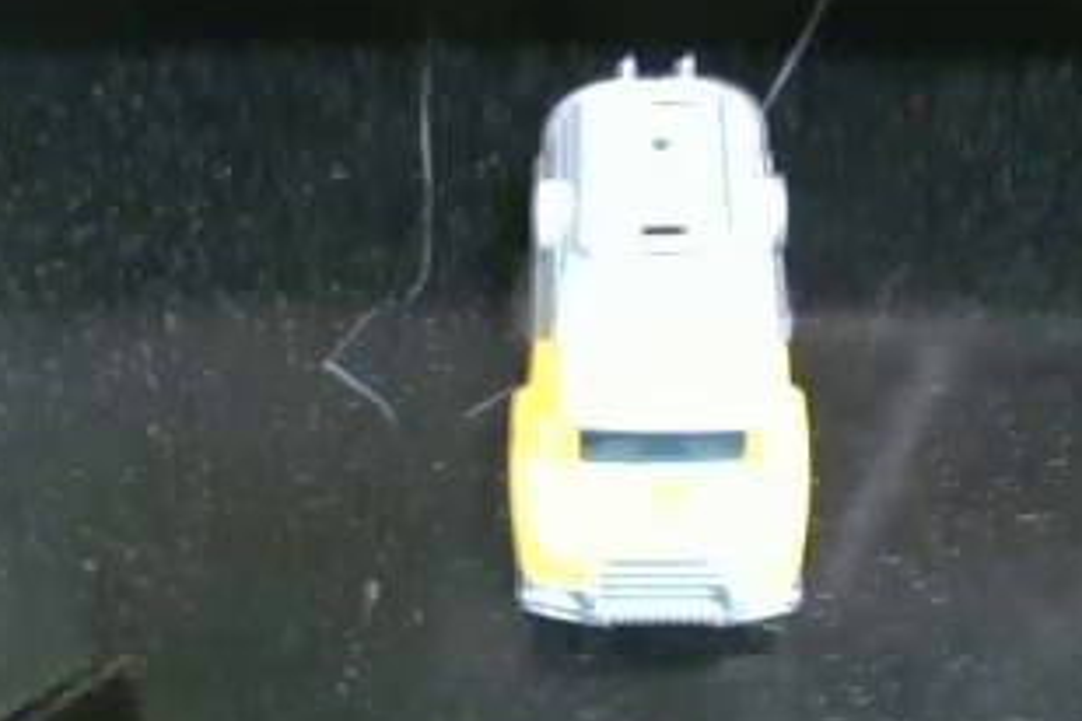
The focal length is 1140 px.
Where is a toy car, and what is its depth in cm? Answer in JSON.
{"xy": [656, 404], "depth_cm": 20.0}
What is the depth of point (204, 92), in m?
0.324
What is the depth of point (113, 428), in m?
0.269
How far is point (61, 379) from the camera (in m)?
0.276
